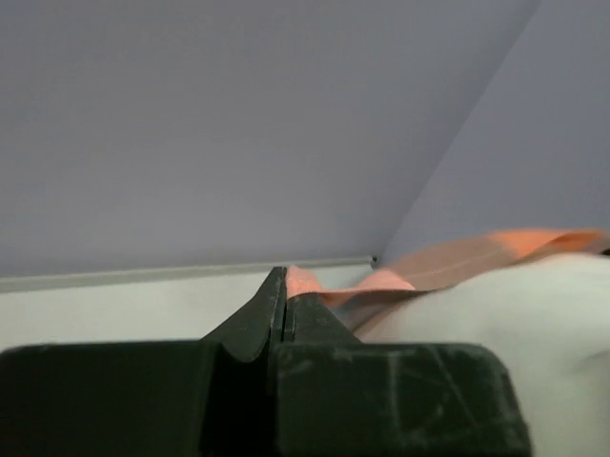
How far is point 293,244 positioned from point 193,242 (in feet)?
0.82

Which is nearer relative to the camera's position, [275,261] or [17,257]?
[17,257]

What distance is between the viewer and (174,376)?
0.04 meters

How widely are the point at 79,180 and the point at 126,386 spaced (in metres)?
0.72

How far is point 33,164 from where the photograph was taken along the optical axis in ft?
1.96

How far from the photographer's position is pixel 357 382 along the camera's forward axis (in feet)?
0.11

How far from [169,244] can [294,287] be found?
749 millimetres

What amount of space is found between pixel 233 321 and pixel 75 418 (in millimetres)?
62

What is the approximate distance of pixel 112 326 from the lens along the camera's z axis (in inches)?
29.44

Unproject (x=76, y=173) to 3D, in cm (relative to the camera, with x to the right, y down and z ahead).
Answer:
(-39.1, -10.1, 63.4)

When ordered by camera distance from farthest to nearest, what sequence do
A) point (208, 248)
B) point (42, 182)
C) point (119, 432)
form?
point (208, 248) > point (42, 182) > point (119, 432)

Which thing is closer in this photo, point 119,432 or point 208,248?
point 119,432

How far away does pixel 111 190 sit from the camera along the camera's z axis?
67.7 cm

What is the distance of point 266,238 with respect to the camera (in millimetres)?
913

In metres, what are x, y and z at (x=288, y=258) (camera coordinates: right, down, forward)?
(-0.052, 0.065, 0.994)

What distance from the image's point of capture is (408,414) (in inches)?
1.26

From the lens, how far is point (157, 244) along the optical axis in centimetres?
79.7
